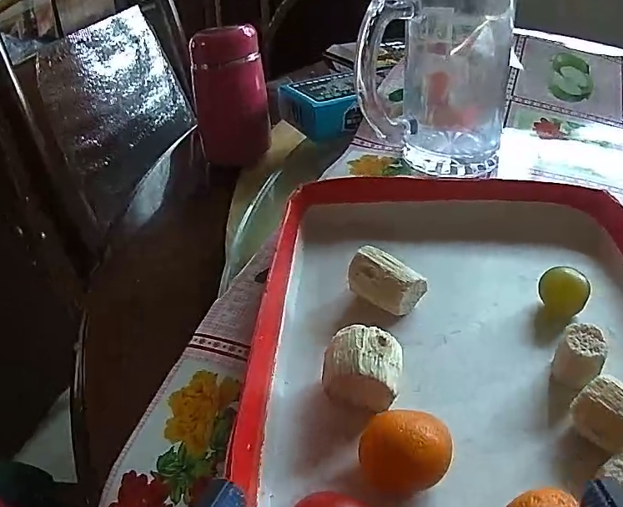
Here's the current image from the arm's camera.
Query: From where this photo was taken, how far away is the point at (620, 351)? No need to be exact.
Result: 223 mm.
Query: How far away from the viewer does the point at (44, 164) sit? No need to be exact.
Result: 577 mm.
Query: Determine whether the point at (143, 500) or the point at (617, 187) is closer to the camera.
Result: The point at (143, 500).
